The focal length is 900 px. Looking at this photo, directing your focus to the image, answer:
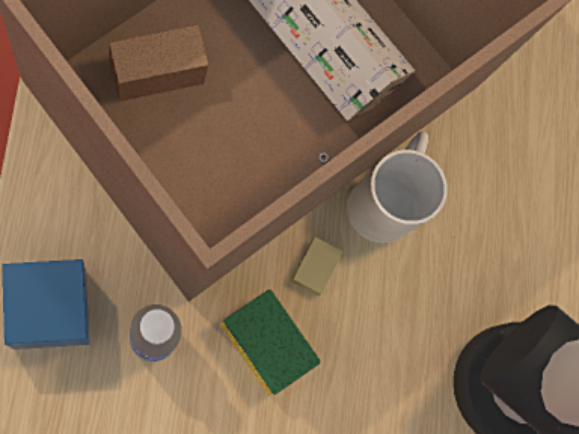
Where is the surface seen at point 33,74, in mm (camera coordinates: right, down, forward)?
(-245, -138, 844)

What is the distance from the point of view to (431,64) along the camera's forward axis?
3.363ft

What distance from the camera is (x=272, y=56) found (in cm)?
99.5

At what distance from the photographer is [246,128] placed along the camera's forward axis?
38.26 inches

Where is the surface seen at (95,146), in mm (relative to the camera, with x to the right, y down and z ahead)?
(-175, -64, 802)

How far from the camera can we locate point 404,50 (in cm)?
102.3

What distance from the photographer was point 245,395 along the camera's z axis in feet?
2.999

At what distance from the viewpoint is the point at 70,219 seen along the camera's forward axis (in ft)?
3.019

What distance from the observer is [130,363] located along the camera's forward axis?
900 mm

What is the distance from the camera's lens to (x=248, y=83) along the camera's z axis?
983 millimetres

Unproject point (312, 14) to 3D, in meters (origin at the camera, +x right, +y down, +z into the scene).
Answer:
(0.023, -0.206, 0.928)

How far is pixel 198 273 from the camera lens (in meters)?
0.762
